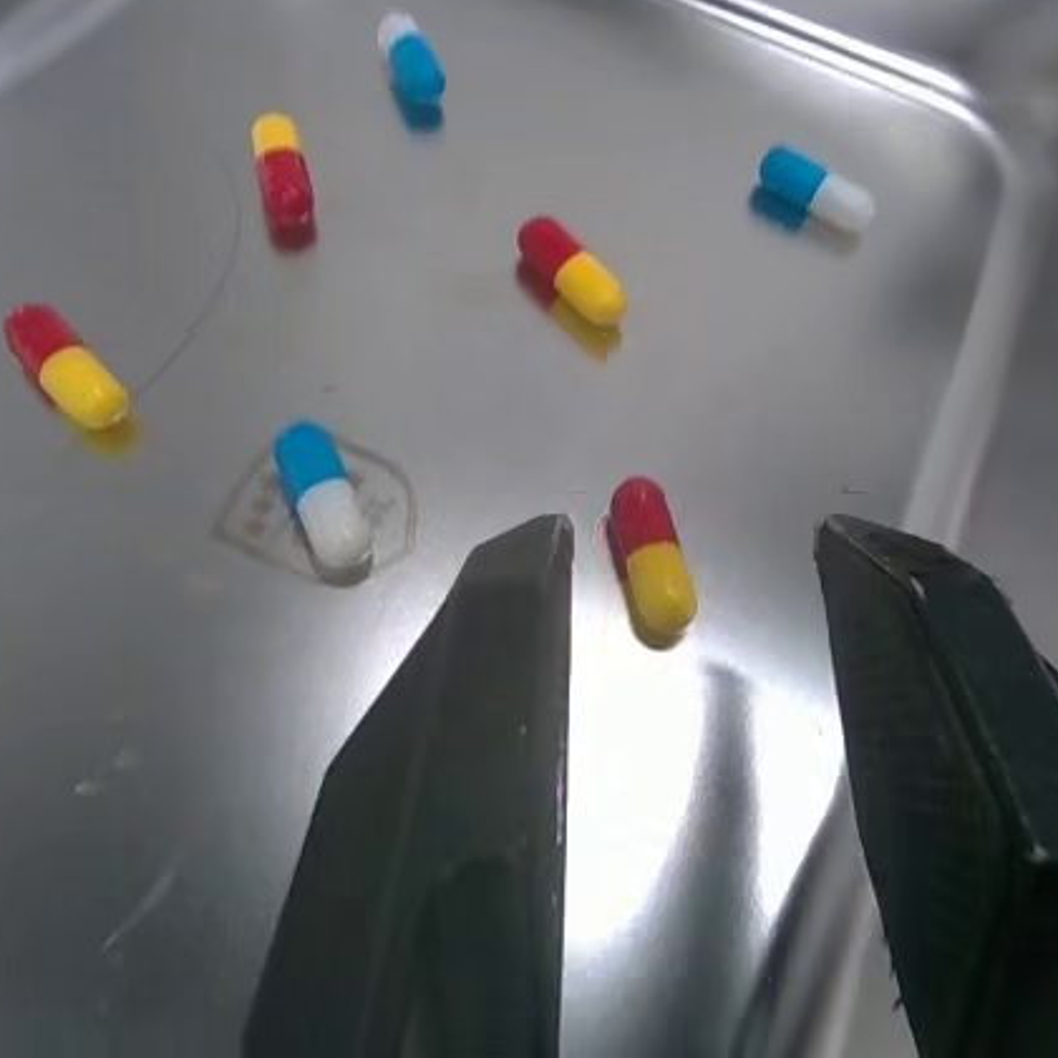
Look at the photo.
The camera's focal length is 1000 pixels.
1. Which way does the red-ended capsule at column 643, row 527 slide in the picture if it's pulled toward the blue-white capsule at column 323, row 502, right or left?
Left
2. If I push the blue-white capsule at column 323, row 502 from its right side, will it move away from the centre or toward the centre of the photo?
Away from the centre
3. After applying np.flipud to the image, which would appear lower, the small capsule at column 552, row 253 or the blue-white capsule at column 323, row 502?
The small capsule
